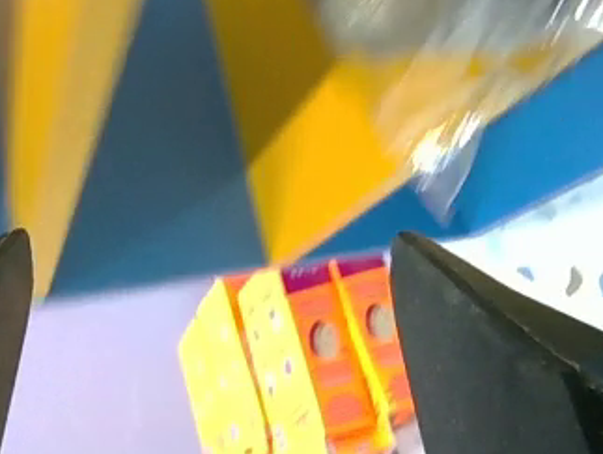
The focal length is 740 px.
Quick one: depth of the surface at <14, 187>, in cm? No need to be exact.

33 cm

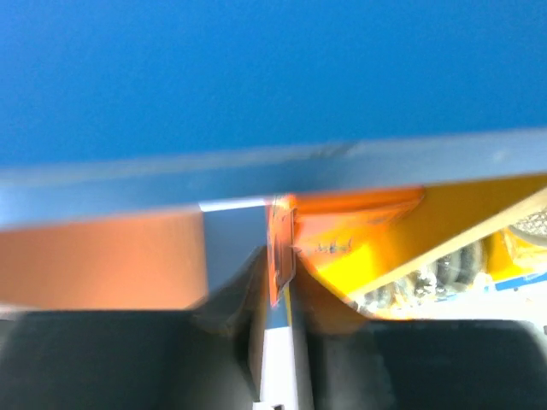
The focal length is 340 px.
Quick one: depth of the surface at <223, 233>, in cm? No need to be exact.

54 cm

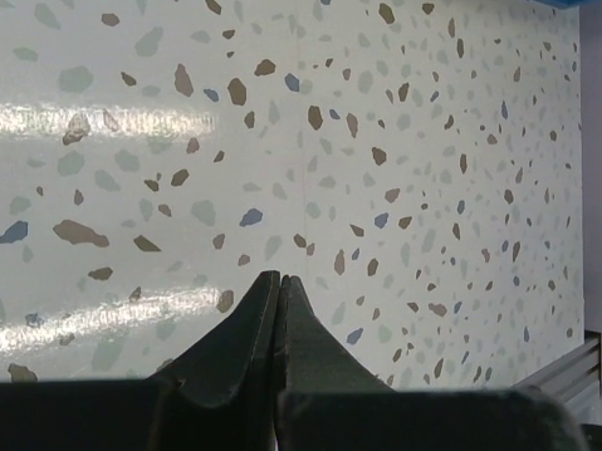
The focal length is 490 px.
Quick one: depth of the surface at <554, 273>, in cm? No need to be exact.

65 cm

